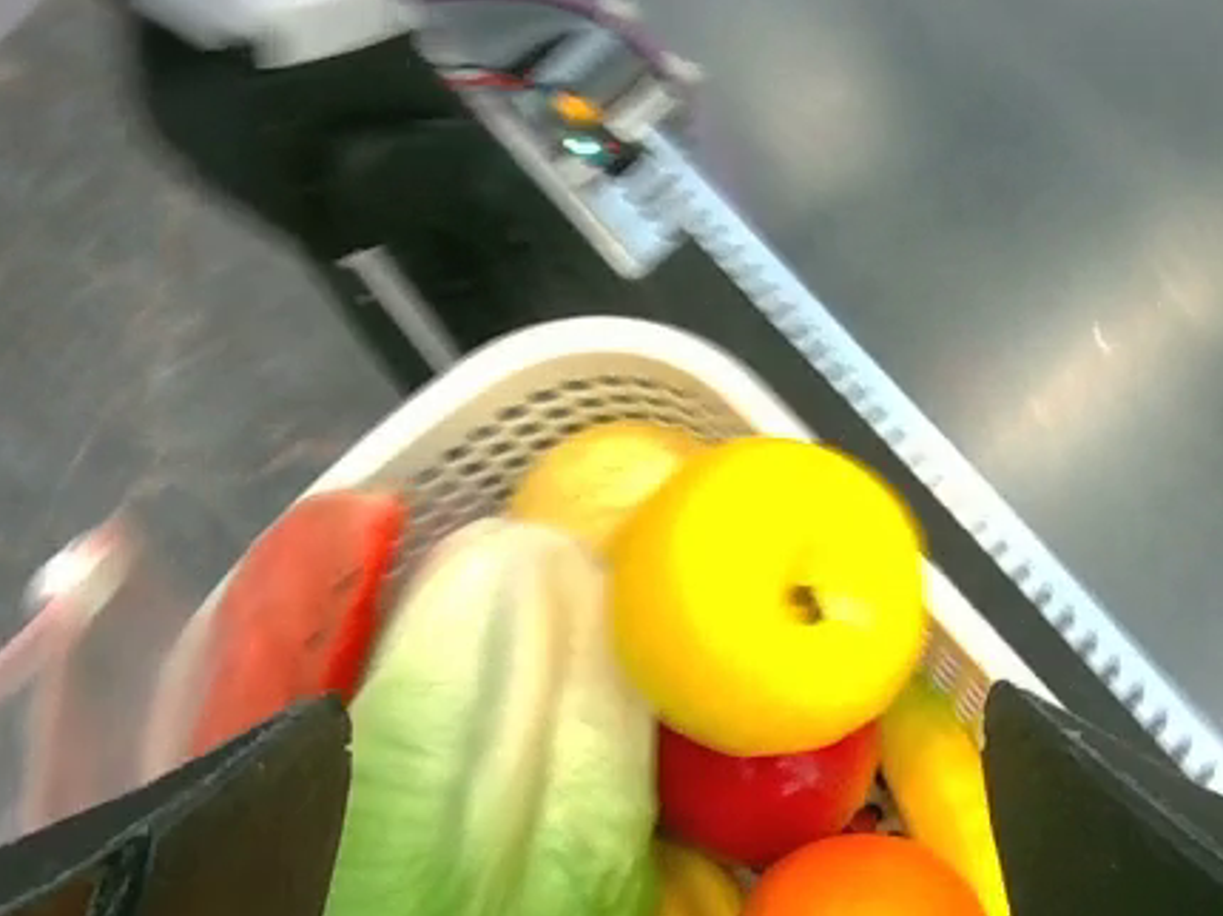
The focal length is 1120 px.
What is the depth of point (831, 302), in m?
0.414
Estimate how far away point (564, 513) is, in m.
0.342
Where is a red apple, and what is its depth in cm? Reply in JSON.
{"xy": [746, 809], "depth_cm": 32.0}
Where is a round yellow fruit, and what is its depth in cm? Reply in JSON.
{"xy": [769, 573], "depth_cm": 25.9}
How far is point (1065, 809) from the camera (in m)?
0.119
